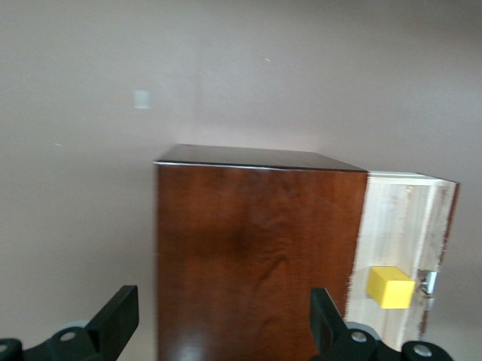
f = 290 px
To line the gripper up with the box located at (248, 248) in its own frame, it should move 17 mm right and 35 mm down.
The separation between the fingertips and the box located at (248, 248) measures 198 mm.
